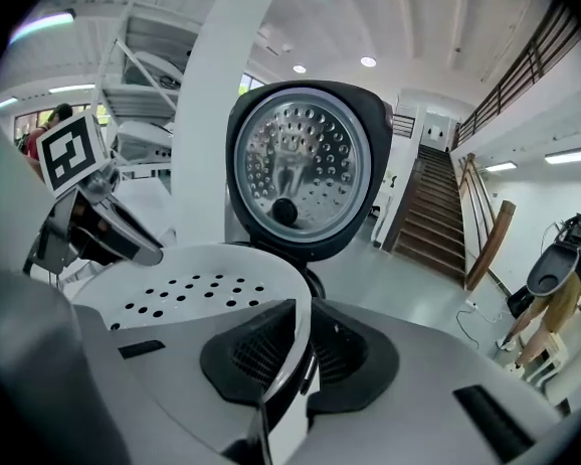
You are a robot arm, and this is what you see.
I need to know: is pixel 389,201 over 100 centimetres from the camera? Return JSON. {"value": true}
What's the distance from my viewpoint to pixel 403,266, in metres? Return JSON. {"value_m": 1.628}
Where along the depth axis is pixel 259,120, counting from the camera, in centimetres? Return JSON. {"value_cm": 20.2}
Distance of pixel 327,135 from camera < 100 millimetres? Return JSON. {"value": false}
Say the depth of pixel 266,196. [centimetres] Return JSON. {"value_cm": 25.8}
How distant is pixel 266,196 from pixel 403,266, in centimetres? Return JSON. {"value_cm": 208.4}
